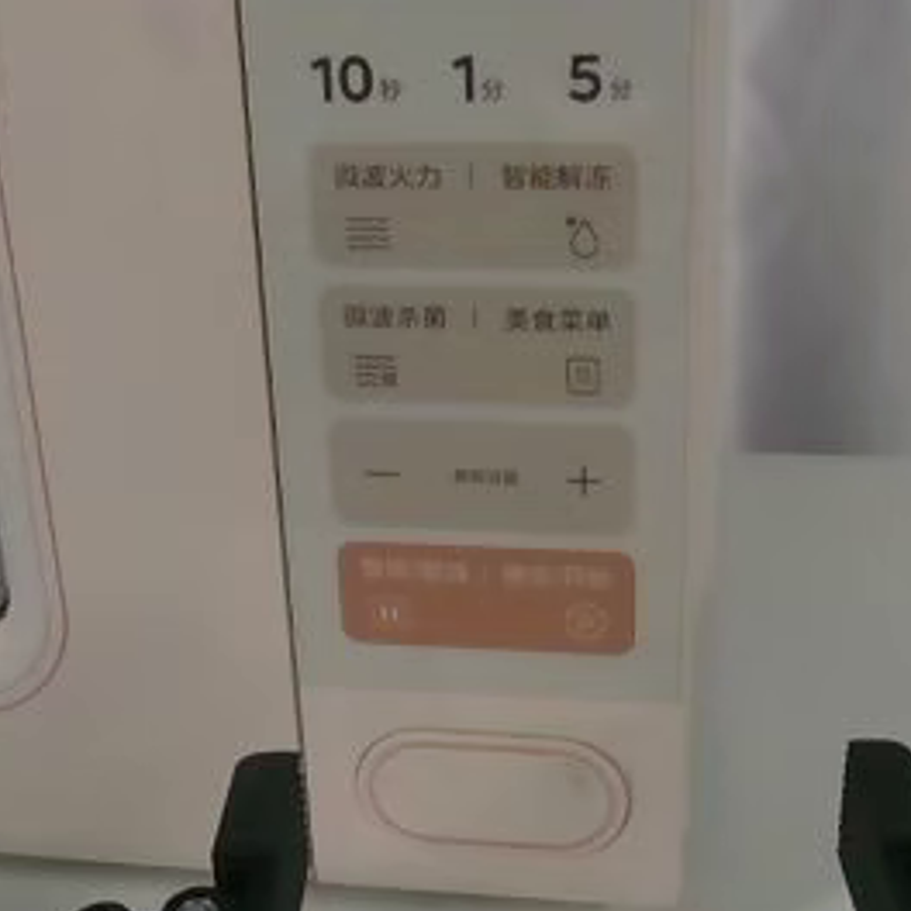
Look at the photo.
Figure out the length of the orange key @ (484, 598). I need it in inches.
2.3 inches

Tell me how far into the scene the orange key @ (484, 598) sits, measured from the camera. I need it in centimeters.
26.7 centimeters

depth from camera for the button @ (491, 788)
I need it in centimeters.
28.3 centimeters

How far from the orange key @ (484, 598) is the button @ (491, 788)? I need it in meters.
0.046 meters

